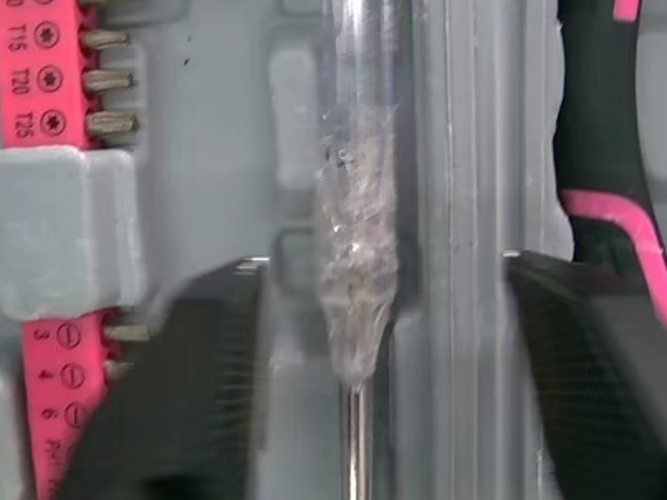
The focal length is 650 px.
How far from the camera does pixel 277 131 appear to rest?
0.388ft

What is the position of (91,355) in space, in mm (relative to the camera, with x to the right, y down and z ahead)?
(-45, 19, 122)

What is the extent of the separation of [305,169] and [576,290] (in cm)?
5.7

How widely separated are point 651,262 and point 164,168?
8.8 centimetres

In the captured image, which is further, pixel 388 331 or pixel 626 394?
pixel 388 331

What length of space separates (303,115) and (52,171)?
0.151 ft

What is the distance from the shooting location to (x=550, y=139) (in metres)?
0.111

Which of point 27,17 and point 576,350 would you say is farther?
point 27,17

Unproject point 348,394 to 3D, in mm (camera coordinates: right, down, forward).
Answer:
(3, 26, 122)

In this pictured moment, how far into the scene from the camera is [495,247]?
0.112 m

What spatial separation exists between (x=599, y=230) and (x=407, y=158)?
0.114ft

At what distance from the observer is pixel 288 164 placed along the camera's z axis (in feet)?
0.389

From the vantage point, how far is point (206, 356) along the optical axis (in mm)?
69

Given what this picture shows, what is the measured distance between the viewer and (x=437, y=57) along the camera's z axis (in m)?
0.108

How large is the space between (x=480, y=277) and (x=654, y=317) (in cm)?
4.2

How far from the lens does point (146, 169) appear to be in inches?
4.82

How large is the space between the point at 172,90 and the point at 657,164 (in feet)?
0.291

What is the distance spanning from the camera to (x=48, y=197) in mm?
116

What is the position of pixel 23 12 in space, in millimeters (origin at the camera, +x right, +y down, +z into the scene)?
(-55, -42, 113)

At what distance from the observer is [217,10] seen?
0.388ft
